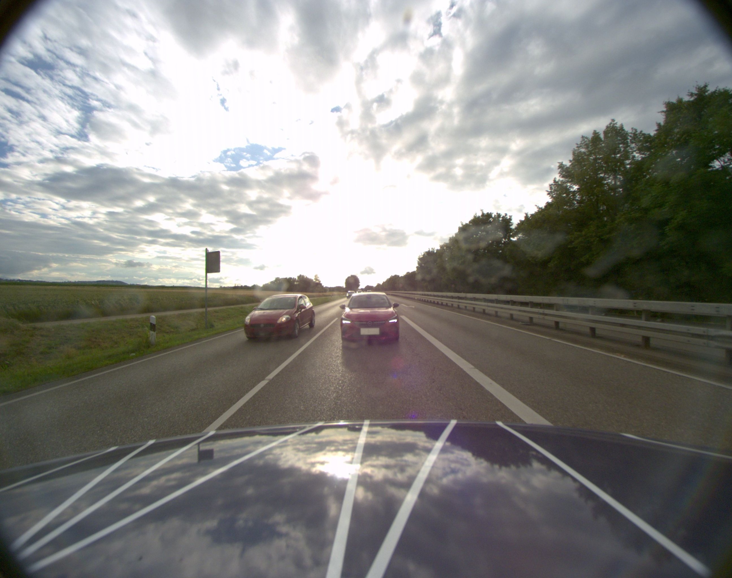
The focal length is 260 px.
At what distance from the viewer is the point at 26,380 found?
5355 millimetres

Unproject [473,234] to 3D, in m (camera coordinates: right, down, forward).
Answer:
(16.51, -8.96, 40.05)

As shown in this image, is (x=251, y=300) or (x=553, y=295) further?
(x=251, y=300)

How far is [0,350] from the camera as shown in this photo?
706 cm

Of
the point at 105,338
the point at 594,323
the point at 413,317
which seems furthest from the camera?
the point at 413,317

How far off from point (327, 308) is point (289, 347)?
16.5m

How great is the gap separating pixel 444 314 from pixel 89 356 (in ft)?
51.2

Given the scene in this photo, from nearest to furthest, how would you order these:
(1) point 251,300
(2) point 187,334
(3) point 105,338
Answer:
(3) point 105,338 → (2) point 187,334 → (1) point 251,300

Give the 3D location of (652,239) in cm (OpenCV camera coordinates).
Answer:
(1873, -343, 1690)

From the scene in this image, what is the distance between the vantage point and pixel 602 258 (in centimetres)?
1697

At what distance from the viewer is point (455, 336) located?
8.78m

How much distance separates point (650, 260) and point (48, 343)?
93.6ft

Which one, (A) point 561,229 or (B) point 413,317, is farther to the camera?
(A) point 561,229

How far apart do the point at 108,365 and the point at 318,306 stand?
808 inches

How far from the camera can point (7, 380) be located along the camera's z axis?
5.45 metres

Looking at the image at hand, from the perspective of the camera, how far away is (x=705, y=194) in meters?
11.7

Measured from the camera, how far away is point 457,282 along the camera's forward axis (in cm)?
5427

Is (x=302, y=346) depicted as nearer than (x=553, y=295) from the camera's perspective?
Yes

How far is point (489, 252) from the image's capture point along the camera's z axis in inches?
1429

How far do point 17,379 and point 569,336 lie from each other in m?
13.9

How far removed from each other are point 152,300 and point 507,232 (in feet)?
138

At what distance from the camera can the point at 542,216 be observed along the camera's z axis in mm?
20539

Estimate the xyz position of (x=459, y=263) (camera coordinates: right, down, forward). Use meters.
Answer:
(14.93, -4.62, 41.66)
